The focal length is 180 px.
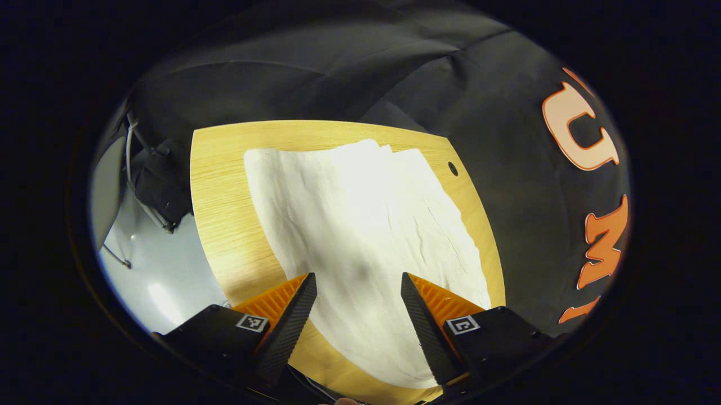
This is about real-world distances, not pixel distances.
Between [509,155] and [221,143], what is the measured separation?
0.71 meters

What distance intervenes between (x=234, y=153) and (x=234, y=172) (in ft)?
0.10

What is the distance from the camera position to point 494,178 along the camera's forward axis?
48.8 centimetres

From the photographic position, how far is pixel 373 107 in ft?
1.97

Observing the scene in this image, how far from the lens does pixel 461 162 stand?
1.881 ft

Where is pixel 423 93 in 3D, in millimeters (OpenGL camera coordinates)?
(222, 447, -486)

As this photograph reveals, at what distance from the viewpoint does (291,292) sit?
0.347ft

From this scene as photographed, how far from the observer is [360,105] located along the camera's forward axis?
0.58 m

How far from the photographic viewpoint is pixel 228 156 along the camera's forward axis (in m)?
0.17

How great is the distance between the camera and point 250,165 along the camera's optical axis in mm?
180

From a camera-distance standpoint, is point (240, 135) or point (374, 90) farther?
point (374, 90)

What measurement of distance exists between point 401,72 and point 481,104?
0.29 meters

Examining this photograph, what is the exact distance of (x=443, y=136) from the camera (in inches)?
22.77

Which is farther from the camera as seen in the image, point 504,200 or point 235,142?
point 504,200

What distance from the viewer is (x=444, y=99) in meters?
0.47

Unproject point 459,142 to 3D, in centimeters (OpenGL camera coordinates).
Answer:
(35.6, 26.1, -53.7)

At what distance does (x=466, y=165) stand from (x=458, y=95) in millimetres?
291

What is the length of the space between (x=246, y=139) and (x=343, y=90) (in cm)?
47.0

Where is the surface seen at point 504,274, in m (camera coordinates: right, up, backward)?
(0.614, -0.332, -0.527)

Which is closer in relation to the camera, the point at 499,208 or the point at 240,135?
the point at 240,135

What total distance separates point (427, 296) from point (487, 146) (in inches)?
23.90
